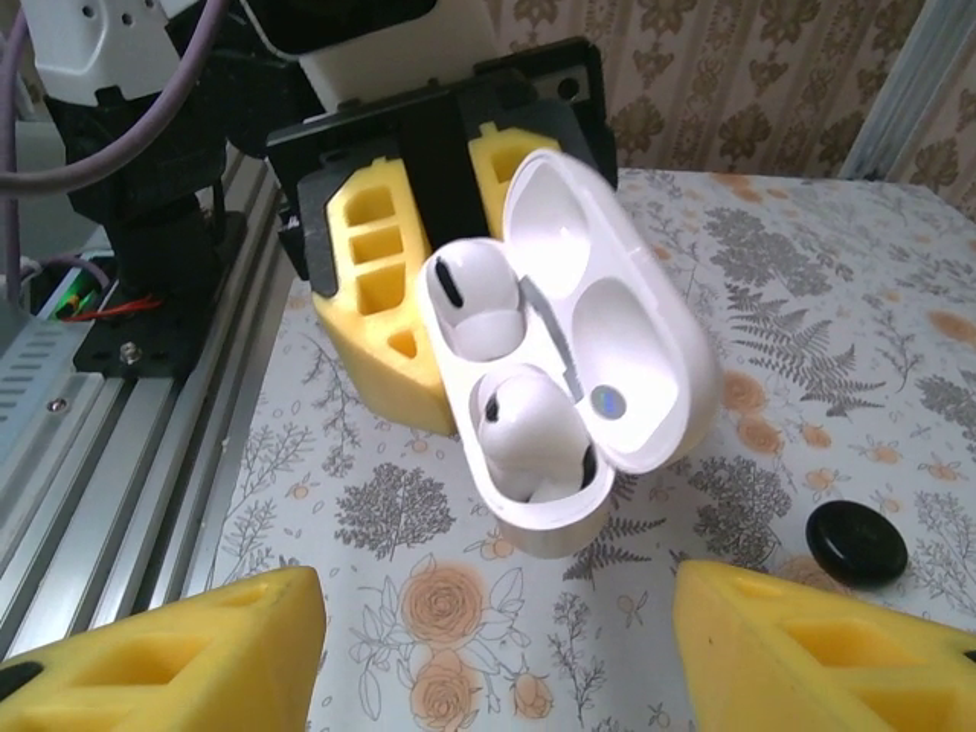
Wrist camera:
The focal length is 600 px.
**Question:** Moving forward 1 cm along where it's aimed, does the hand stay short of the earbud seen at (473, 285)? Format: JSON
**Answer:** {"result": true}

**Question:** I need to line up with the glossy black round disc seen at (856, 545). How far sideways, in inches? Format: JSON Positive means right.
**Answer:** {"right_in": 7.5}

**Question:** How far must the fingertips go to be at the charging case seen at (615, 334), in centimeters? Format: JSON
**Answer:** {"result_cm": 4.4}

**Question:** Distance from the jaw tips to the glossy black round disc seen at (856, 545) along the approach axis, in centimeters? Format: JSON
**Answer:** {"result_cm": 16.8}

